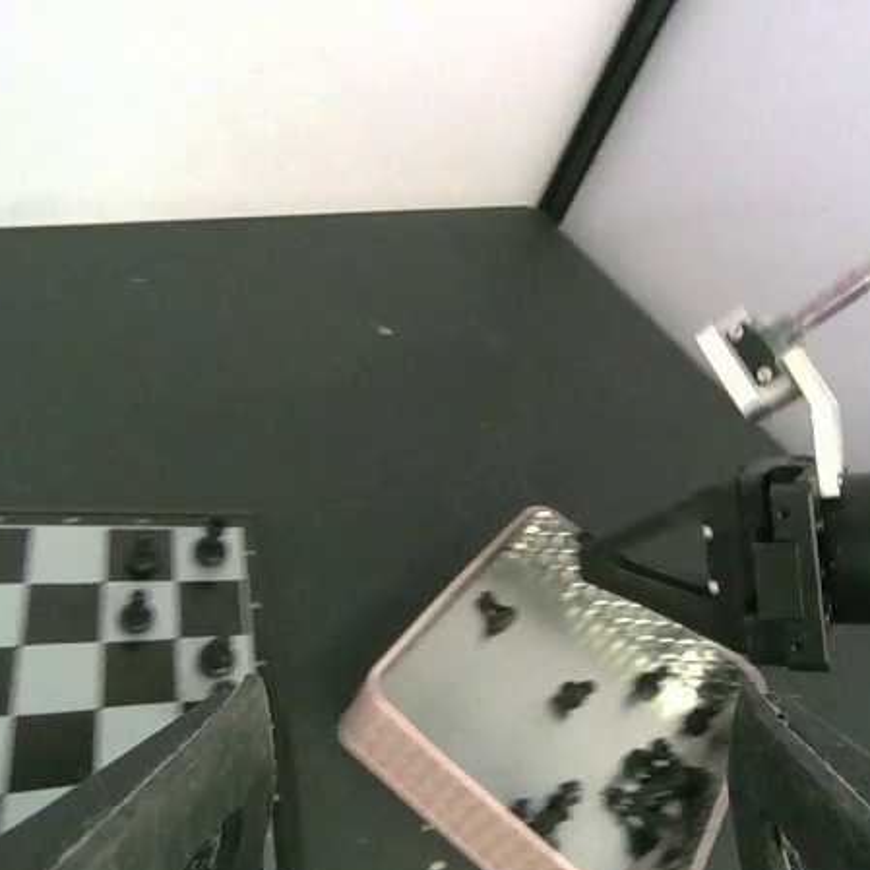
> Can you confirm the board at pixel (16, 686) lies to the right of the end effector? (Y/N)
N
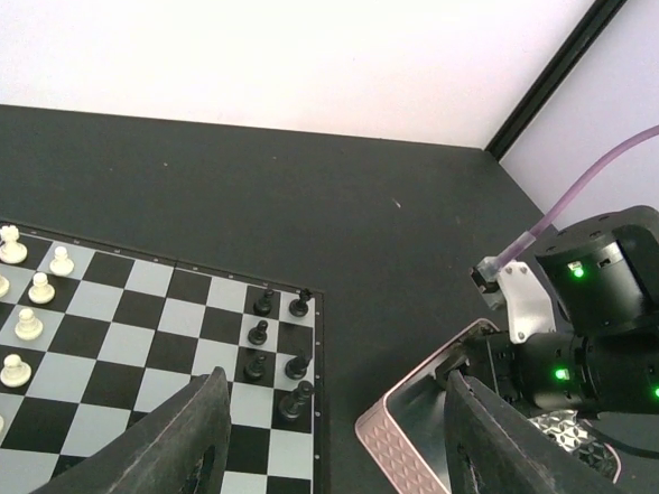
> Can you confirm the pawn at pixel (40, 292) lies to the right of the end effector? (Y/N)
N
